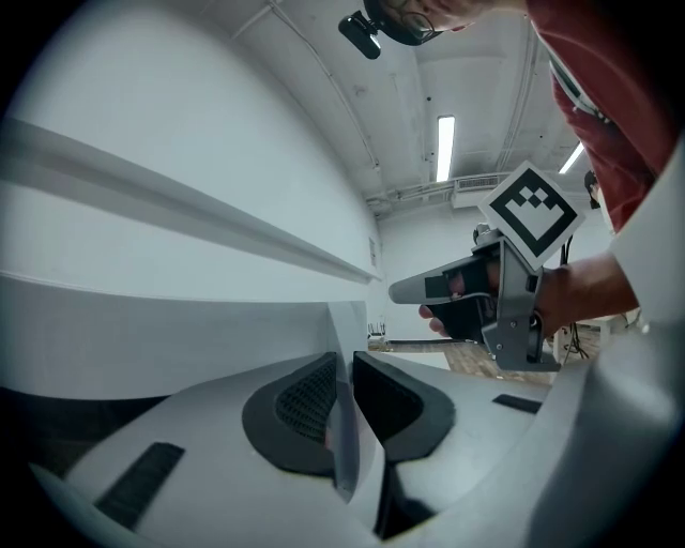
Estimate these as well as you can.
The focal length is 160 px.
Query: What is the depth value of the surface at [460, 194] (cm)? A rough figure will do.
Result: 254
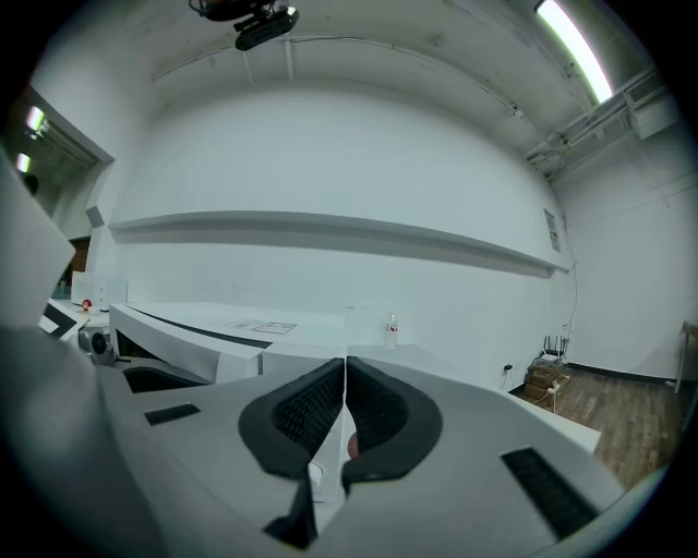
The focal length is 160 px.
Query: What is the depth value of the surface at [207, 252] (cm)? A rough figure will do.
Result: 87
